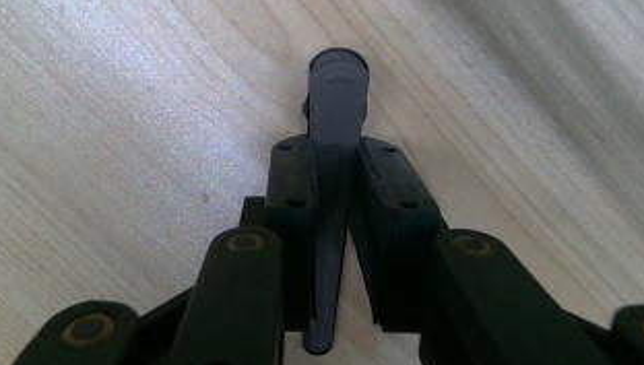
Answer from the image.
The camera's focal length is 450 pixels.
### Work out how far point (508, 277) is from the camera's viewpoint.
6.4cm.

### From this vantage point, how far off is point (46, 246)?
11.5cm.

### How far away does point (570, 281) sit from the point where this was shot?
11.8cm.

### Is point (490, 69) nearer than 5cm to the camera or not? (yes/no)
No.

